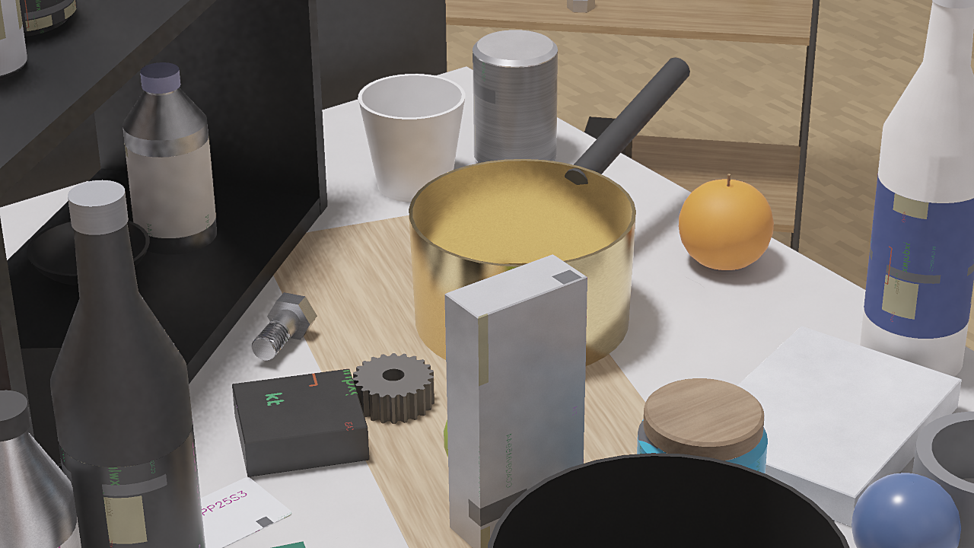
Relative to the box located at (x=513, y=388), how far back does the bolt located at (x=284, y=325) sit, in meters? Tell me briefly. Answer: Approximately 0.25 metres.
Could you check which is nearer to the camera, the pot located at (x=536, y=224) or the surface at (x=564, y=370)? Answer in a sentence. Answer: The surface at (x=564, y=370) is the nearer one.
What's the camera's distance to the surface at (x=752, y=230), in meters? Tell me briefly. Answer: Looks like 1.50 metres.
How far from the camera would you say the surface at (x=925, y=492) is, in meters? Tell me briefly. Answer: Around 1.17 metres.
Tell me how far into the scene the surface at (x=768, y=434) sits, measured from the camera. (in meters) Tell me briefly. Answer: Looks like 1.30 metres.
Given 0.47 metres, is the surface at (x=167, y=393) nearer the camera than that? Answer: No.
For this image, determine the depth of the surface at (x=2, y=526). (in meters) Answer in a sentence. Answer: It's about 1.03 metres away.
